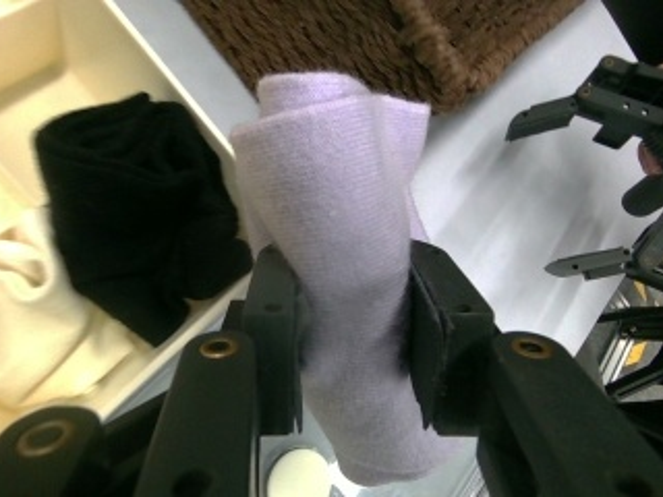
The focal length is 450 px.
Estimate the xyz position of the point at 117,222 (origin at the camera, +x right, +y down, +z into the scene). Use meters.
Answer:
(-0.067, -0.008, 0.136)

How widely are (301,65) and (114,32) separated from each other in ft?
0.28

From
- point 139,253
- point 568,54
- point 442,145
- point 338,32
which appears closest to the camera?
point 139,253

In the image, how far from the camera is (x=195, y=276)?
0.510 ft

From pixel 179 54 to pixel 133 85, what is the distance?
0.07 metres

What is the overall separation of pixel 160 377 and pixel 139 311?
0.07m

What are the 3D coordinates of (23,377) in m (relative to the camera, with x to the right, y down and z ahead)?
(-0.109, 0.046, 0.152)

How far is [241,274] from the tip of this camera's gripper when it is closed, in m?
0.06

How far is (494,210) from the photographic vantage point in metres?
0.33

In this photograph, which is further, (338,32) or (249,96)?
(249,96)

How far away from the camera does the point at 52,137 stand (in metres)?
0.13

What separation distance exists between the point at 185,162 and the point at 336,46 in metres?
0.09

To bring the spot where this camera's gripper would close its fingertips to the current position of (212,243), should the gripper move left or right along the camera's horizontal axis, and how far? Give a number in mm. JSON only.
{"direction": "left", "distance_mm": 47}

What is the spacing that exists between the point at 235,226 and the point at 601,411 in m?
0.14

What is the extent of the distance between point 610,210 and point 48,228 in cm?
42.4

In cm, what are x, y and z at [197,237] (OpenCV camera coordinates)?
(-4.9, -0.4, 16.1)

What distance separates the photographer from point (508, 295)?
32.5 cm

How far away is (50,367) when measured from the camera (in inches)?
6.23

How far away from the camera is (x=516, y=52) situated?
0.18 meters

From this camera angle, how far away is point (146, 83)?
0.536 feet

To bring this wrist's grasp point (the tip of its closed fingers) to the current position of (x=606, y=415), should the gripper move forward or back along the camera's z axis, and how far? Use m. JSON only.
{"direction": "back", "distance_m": 0.058}

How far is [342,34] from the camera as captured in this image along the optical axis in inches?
7.19

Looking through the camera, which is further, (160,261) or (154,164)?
(160,261)

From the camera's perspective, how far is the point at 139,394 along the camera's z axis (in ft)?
0.65

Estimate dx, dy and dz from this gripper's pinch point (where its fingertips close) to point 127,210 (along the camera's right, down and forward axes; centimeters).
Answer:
(-6.6, -1.9, 2.1)

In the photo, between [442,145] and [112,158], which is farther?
[442,145]

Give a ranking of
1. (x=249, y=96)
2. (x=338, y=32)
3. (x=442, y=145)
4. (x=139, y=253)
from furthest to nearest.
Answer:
(x=442, y=145) → (x=249, y=96) → (x=338, y=32) → (x=139, y=253)
